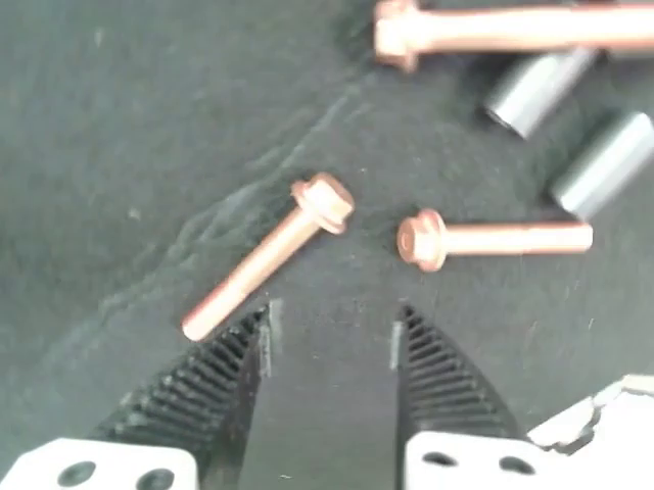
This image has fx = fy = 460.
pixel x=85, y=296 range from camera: 6.0 inches
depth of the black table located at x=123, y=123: 4.9 inches
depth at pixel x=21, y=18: 4.2 inches
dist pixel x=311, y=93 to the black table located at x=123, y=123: 2.0 inches
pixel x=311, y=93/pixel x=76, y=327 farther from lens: Pixel x=76, y=327
